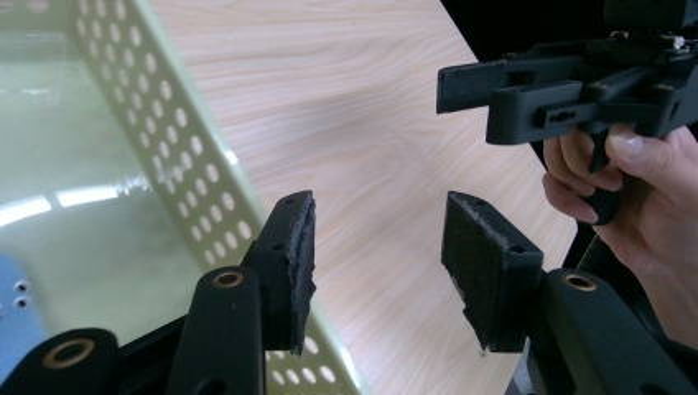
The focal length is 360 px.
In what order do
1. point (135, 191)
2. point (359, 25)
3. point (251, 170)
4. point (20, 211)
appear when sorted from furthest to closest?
point (359, 25) → point (251, 170) → point (135, 191) → point (20, 211)

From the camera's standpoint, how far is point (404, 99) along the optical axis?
406 millimetres

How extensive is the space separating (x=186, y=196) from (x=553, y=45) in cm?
23.6

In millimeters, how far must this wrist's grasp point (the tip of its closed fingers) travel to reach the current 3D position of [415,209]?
240

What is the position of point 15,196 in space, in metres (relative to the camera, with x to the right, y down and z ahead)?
(-0.164, -0.001, 0.174)

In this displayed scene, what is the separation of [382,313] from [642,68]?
22.0 cm

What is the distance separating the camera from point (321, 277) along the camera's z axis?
0.260m

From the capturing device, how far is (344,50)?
1.230 ft

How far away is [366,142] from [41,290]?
0.256 meters

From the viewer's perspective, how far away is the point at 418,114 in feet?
1.354

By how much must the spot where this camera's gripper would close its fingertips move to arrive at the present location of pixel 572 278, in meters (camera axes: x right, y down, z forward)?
(0.031, 0.007, -0.049)

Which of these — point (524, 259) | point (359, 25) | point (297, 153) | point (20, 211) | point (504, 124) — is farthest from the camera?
point (359, 25)

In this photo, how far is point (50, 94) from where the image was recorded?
0.198m

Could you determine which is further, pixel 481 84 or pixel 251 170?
pixel 251 170

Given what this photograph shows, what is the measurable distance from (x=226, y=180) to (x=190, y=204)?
0.044 meters

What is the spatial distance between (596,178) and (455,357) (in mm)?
186

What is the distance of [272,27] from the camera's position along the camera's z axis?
323 millimetres

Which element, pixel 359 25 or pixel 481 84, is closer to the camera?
pixel 481 84

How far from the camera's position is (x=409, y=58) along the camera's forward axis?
0.446m

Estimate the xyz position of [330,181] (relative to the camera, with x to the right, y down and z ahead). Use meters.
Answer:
(-0.016, -0.013, 0.297)

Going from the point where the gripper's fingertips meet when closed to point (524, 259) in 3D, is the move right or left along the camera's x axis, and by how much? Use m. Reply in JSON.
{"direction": "right", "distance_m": 0.022}

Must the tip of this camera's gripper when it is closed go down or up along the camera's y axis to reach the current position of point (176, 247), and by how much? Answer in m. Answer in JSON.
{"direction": "down", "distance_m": 0.022}

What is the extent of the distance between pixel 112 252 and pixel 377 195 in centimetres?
20.6

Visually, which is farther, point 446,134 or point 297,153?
point 446,134

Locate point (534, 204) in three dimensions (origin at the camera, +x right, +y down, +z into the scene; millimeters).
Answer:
(260, 10, 501)

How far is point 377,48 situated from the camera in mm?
412

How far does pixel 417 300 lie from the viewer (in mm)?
305
